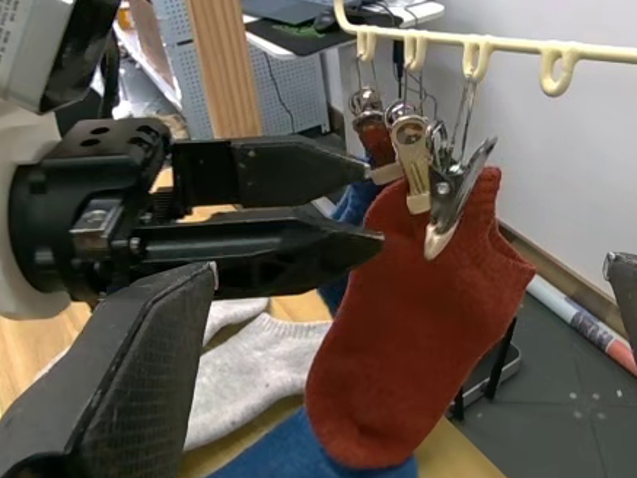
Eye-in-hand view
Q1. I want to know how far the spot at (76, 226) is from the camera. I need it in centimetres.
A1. approx. 16.7 centimetres

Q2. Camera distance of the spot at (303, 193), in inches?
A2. approx. 8.8 inches

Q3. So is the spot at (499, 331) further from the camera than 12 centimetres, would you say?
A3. yes

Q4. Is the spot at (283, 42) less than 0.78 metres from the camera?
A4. no

